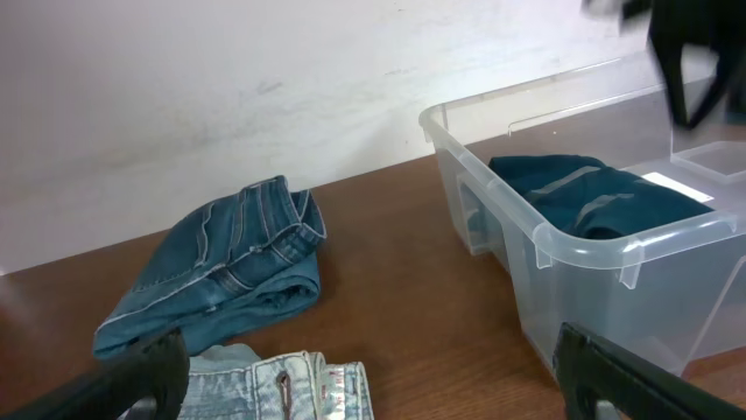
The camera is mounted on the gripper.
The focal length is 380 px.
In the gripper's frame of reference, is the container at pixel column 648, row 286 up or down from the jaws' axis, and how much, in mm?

41 mm down

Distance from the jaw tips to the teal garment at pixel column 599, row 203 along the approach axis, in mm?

approximately 183 mm

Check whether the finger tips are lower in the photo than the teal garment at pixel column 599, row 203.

yes

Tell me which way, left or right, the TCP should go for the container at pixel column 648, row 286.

right

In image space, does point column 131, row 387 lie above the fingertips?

no

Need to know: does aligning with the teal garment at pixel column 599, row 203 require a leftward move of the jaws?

no

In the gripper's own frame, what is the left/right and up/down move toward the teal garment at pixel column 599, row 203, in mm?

168 mm to the right, 46 mm down

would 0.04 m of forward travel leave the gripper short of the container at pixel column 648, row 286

yes

